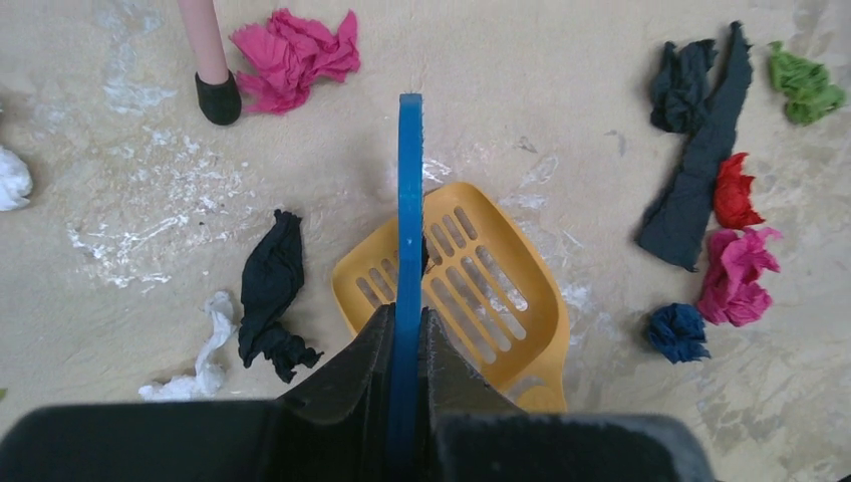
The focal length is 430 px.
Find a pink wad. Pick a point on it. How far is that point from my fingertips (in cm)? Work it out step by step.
Where the fingertips would meet: pixel (408, 315), depth ~ 14.8 cm
Pink wad: pixel (293, 50), depth ~ 21.5 cm
Ahead = object depth - fingertip depth = 21.5 - 14.8 = 6.7 cm
Right of the fingertips ~ -6.2 cm
Down from the fingertips ~ -12.2 cm
Total distance = sqrt(ahead**2 + right**2 + down**2) = sqrt(6.7**2 + (-6.2)**2 + (-12.2)**2) = 15.2 cm
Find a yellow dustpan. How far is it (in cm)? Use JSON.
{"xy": [492, 293], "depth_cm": 25.6}
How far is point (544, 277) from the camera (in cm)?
22.7
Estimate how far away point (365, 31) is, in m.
0.246
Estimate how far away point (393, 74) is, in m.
0.251
